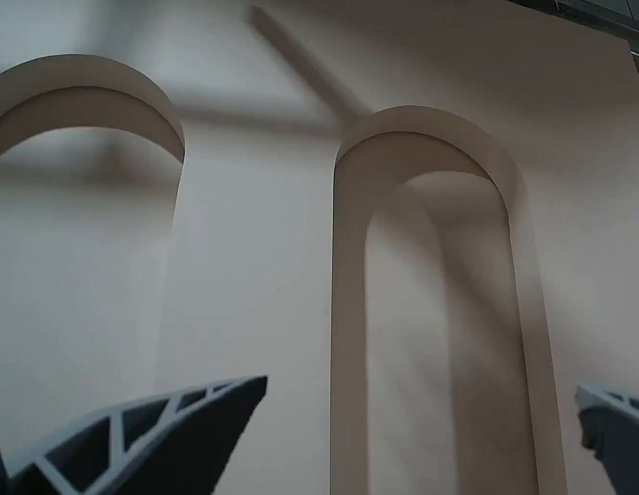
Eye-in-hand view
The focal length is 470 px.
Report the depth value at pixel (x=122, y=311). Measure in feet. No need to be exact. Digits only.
5
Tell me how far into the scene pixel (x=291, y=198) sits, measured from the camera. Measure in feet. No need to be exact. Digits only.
5
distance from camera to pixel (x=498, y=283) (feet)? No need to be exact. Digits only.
6
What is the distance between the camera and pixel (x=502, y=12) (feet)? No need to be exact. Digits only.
7
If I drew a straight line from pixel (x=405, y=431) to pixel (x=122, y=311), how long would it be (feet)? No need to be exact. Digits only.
3
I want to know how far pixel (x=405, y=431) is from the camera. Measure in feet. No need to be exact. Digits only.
5
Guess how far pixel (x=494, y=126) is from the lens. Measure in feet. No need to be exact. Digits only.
6
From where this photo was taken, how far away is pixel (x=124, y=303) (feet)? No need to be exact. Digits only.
5
